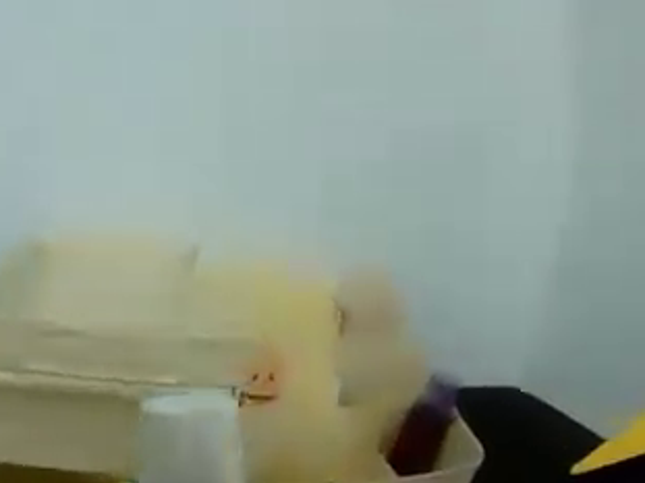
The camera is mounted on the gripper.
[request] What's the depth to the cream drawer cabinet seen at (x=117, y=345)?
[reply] About 16.5cm.
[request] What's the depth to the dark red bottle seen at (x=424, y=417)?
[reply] About 30.3cm.
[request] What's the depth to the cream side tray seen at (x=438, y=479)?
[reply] About 27.4cm.
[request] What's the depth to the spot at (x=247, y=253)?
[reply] About 40.8cm.
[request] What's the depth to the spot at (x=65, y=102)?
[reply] About 30.7cm.
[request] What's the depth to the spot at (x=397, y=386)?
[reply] About 37.9cm.
